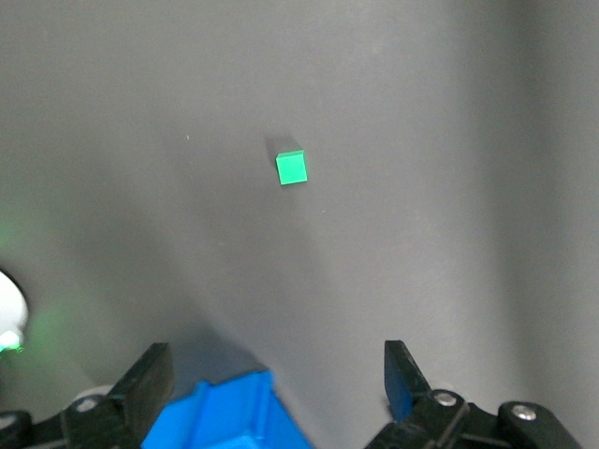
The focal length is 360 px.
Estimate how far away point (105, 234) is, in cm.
54.8
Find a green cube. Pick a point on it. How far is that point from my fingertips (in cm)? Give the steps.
Where the fingertips would meet: at (279, 365), depth ≈ 16.4 cm
Green cube: at (290, 163), depth ≈ 46.7 cm
Ahead = object depth - fingertip depth = 46.7 - 16.4 = 30.3 cm
Right of the fingertips ≈ -0.5 cm
Down from the fingertips ≈ -14.6 cm
Distance = √(ahead² + right² + down²) = √(30.3² + (-0.5)² + (-14.6)²) = 33.6 cm
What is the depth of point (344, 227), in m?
0.530
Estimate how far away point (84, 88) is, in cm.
47.0
